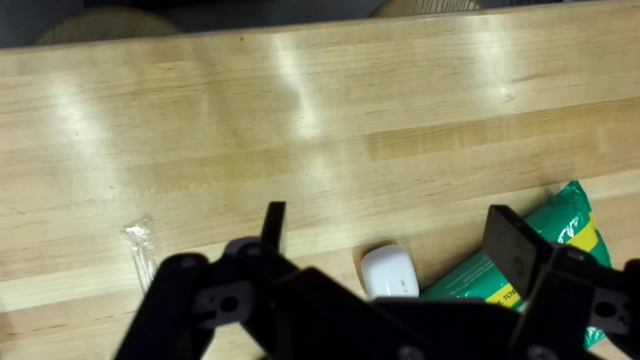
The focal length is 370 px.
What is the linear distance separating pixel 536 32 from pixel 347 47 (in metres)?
0.19

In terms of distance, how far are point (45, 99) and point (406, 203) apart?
31.3 centimetres

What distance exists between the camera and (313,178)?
0.33 meters

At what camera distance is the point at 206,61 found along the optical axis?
296 millimetres

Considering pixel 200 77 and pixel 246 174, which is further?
pixel 246 174

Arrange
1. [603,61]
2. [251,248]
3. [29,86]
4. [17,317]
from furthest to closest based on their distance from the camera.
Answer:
1. [603,61]
2. [17,317]
3. [29,86]
4. [251,248]

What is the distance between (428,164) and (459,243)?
9.2cm

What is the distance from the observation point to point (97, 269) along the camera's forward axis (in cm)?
31.1

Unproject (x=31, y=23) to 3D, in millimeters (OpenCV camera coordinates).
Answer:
(-711, -385, 902)

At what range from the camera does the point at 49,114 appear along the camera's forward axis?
282mm

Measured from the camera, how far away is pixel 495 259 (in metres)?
0.15

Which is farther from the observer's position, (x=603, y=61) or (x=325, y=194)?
(x=603, y=61)

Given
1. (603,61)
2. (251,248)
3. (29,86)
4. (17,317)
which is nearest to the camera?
(251,248)

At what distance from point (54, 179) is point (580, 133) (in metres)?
0.49

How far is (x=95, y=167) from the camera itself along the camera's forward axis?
0.970 feet

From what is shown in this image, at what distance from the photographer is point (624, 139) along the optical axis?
39.0 cm

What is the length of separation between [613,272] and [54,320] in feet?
1.26

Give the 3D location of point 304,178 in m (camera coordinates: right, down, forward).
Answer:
(-0.015, -0.002, 0.330)

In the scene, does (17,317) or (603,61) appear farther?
(603,61)

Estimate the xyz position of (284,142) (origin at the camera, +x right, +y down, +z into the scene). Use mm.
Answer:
(-31, -33, 321)

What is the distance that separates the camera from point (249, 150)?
0.32 meters

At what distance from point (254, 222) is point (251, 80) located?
12.3cm

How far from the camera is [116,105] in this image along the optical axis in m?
0.29
